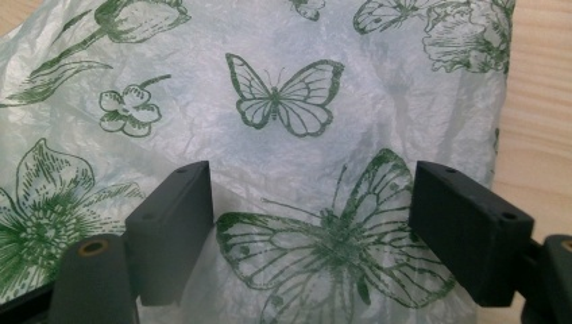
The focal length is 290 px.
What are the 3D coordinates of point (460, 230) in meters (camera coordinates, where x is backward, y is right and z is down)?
(-0.074, 0.045, 0.017)

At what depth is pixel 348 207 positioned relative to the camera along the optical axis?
0.370 feet

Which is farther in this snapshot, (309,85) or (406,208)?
(309,85)

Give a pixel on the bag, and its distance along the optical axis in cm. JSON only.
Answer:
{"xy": [283, 101], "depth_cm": 12.9}

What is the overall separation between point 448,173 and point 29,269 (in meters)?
0.14

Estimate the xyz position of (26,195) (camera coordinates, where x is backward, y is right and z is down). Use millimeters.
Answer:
(-112, -100, 13)

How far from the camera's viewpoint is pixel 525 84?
0.14m

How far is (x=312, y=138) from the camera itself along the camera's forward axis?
123 mm

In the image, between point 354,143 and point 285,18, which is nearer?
point 354,143

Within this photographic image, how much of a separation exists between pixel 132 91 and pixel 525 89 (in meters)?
0.19

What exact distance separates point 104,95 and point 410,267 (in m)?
0.14

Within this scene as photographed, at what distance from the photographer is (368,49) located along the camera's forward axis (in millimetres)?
139

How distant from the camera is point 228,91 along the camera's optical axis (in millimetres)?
133

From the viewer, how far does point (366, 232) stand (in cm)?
11.1

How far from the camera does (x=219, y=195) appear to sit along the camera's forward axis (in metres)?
0.11

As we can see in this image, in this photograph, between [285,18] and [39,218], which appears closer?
[39,218]

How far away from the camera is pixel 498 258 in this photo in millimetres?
66
